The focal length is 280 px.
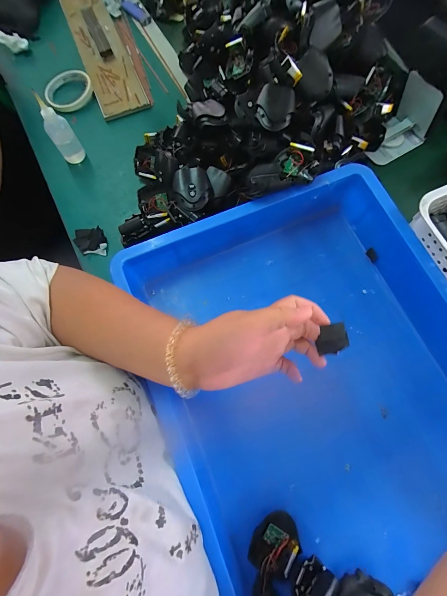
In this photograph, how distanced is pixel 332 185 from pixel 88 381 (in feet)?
1.255

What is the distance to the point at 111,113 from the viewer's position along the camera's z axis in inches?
20.43

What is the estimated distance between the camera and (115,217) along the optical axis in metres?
0.460

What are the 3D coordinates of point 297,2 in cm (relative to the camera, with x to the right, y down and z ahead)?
(11.2, -44.6, 41.7)

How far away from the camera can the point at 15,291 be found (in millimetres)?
254

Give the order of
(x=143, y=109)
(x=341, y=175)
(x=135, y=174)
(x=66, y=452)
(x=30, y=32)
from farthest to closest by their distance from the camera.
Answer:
(x=30, y=32), (x=143, y=109), (x=135, y=174), (x=341, y=175), (x=66, y=452)

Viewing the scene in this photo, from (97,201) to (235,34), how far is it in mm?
332

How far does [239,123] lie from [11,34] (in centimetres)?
52.9

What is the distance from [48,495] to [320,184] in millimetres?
423

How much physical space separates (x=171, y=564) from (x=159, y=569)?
0.034 ft

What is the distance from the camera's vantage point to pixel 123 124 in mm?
521

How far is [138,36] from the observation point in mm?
596

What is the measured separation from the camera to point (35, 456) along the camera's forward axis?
0.625 ft

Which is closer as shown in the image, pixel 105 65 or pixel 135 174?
pixel 135 174

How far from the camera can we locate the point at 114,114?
0.517m

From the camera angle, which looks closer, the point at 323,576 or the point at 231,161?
the point at 323,576

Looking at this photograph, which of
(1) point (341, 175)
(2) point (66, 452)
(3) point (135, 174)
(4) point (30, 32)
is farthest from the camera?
(4) point (30, 32)

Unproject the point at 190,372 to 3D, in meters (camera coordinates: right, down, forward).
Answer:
(-0.027, 0.062, 0.230)

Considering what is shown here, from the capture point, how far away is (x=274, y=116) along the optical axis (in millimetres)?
381

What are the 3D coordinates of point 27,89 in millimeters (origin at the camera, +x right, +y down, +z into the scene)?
(-417, -443, 588)

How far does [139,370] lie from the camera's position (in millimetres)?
264

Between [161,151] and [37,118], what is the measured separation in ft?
1.195

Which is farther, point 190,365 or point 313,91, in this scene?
point 313,91
